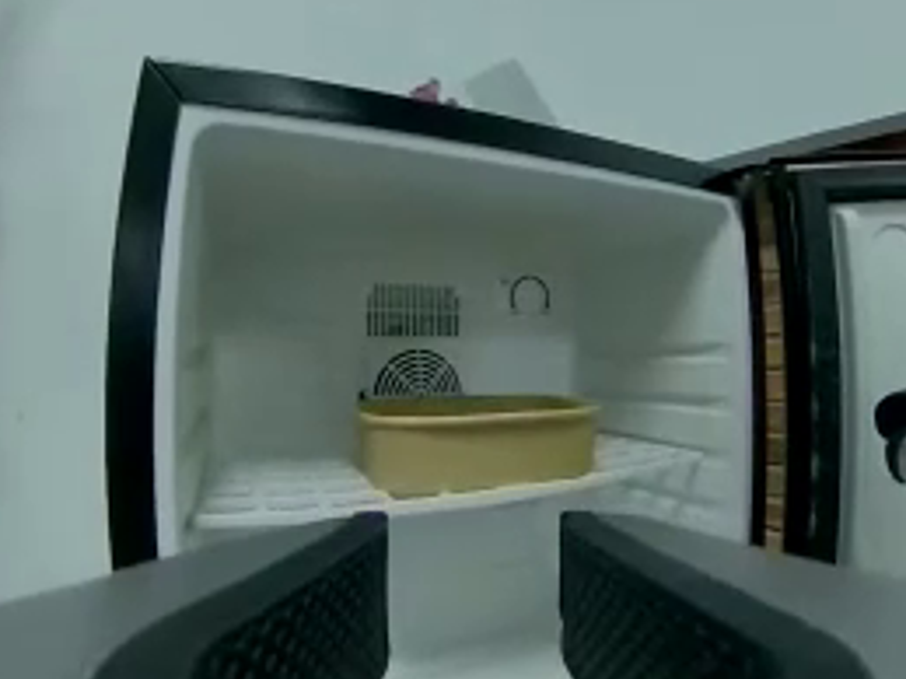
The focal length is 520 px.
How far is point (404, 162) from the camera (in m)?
0.287
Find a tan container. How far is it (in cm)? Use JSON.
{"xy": [421, 446], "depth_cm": 29.9}
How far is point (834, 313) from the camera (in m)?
0.317
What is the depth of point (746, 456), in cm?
34.9
